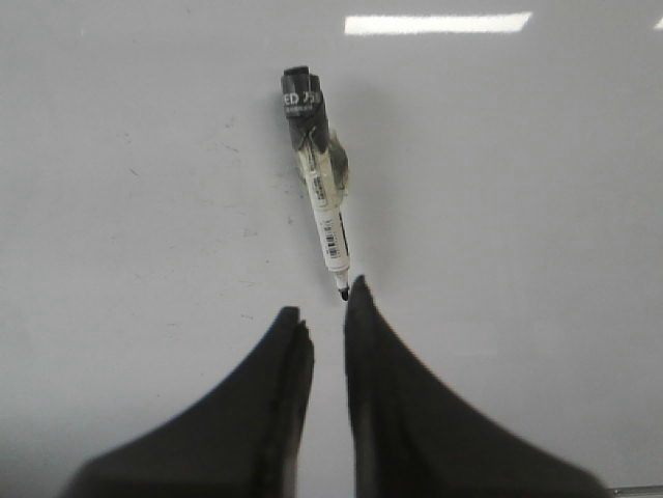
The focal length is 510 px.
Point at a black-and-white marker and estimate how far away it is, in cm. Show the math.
Pixel: (323, 187)
Opposite edges: (296, 66), (349, 262)
Size in the image = sqrt((349 - 296)**2 + (262 - 66)**2) = 203 px
Real size ~ 11.0 cm
Depth = focal length * real size / size in the image = 510 * 11.0 / 203 = 27.6 cm
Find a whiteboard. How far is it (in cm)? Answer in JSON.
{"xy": [518, 206], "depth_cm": 30.5}
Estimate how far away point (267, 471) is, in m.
0.066
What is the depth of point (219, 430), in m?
0.069
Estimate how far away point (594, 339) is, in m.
0.339
